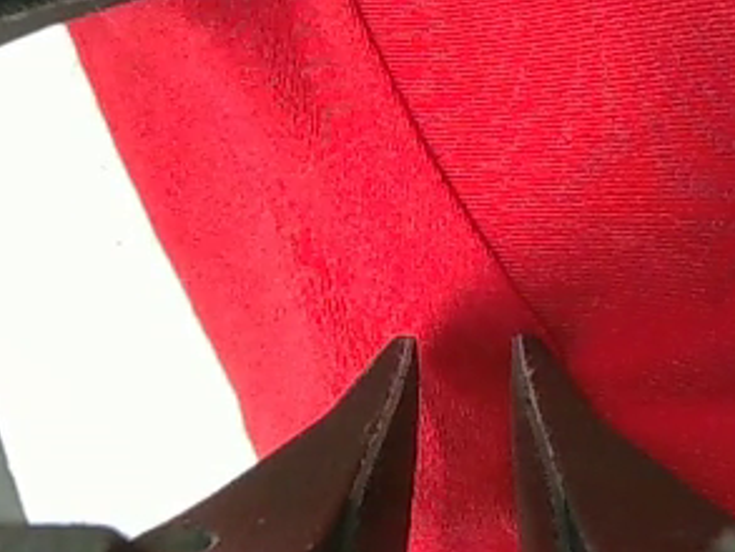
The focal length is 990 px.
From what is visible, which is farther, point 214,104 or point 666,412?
point 214,104

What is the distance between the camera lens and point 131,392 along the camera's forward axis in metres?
0.272

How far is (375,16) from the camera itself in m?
0.150

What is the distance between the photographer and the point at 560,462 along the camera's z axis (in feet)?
0.311

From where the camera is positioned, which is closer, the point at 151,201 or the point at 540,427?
the point at 540,427

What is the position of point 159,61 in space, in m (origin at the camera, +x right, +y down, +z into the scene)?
(-0.041, -0.043, 0.200)

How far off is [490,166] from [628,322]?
30 mm

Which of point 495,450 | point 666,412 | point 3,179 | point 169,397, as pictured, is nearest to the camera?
point 666,412

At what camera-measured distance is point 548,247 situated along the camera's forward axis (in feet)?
0.442

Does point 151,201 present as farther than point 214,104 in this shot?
Yes

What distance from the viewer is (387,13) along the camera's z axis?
0.148m

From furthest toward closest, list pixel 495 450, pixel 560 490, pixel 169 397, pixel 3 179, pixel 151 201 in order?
pixel 3 179
pixel 169 397
pixel 151 201
pixel 495 450
pixel 560 490

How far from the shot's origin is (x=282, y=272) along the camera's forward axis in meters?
0.184

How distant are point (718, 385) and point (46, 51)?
210mm

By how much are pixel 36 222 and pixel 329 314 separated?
155 mm

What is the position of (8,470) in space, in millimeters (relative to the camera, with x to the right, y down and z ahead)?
(-125, 68, 365)

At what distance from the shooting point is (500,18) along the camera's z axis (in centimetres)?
13.2

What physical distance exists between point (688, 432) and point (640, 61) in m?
0.048

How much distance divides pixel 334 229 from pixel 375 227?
1.0 cm

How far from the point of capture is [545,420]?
0.354 feet

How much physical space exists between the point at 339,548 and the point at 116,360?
0.203m

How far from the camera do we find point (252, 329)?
199mm

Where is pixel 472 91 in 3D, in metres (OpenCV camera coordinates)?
(0.015, -0.026, 0.139)
